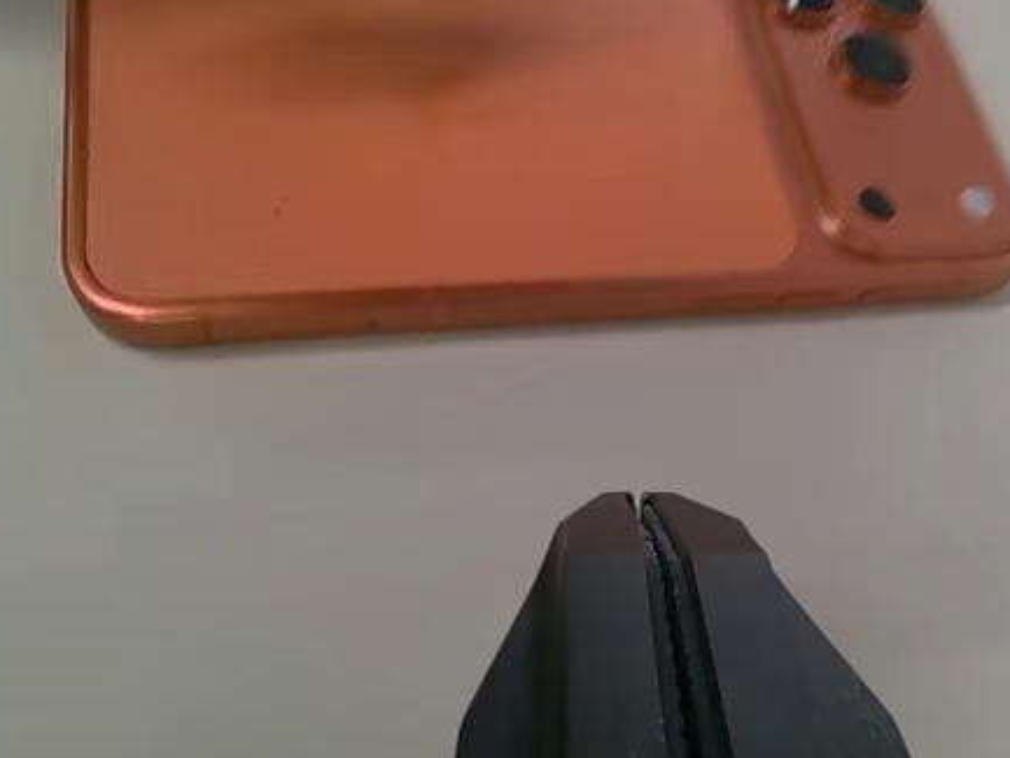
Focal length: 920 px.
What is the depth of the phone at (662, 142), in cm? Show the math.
Physical size ≈ 18.2 cm
Endpoints: (66, 142), (990, 142)
Apparent size = 990 - 66 = 924 px
Distance = focal length * physical size / apparent size = 920 * 18.2 / 924 = 18.1 cm
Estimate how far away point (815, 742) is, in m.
0.062
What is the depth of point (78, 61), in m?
0.160
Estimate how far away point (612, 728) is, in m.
0.062
